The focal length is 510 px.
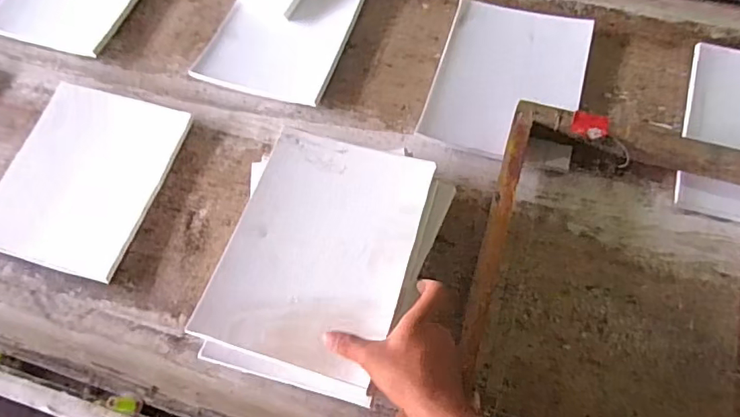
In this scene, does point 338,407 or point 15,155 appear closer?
point 338,407

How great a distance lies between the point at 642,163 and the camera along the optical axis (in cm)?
67.9

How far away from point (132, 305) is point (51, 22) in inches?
19.73

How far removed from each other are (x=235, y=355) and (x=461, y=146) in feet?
1.358

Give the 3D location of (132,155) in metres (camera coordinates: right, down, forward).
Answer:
(-0.340, -0.076, 0.755)

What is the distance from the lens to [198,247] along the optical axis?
2.339 ft

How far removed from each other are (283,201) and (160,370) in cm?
26.7

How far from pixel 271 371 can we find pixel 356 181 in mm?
234

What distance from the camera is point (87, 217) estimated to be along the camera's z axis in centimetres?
72.1

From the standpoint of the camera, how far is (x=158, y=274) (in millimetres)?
701

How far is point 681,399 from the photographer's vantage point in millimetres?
579

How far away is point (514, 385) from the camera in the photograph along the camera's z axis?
0.606 m

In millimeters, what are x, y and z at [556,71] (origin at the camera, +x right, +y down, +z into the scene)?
(280, -205, 764)

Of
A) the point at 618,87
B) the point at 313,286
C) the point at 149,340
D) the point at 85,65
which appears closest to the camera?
the point at 313,286

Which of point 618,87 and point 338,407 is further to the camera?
point 618,87

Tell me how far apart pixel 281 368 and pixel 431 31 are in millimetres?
568

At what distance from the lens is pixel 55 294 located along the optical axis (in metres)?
0.696

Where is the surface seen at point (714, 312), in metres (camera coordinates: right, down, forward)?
(0.425, 0.128, 0.612)

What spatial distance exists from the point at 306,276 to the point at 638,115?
52.8 centimetres

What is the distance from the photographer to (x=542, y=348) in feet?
2.041

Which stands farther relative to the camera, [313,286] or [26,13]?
[26,13]

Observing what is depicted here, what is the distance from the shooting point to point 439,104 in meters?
0.755

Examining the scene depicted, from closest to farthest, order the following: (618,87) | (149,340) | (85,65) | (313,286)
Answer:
(313,286)
(149,340)
(618,87)
(85,65)
